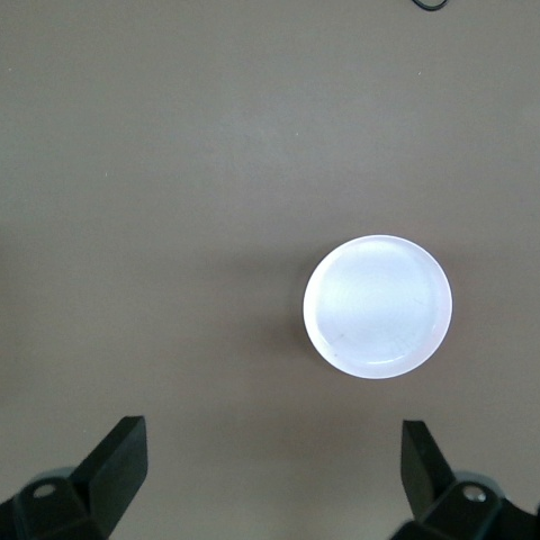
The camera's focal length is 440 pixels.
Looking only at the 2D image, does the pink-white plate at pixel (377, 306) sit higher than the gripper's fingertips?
yes
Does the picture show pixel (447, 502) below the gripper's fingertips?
yes
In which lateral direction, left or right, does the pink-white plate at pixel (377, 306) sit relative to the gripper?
right
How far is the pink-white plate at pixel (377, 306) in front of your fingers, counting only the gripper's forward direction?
around 15.4 in
